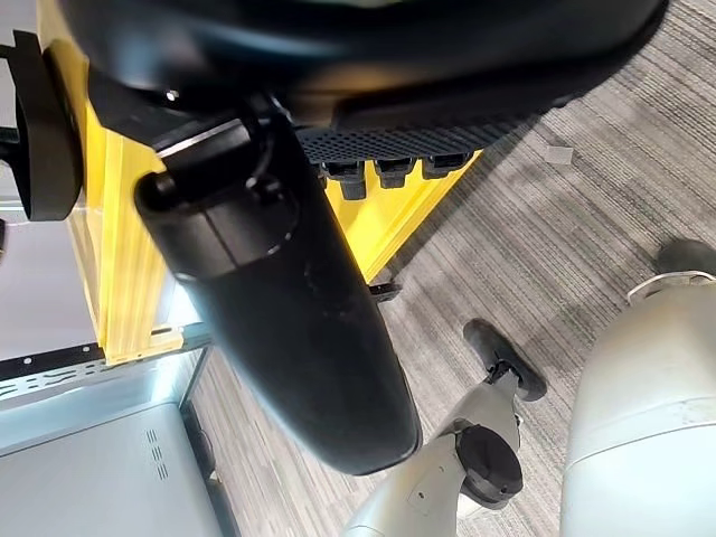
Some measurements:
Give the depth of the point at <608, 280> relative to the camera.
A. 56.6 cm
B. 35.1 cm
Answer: A
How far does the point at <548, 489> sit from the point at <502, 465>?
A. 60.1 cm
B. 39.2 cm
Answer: B
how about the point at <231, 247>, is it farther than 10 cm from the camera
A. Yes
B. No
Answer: B
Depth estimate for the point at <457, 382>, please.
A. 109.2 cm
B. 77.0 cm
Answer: B
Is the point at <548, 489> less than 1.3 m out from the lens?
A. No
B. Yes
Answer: B
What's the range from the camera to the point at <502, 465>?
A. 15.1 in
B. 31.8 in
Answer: A
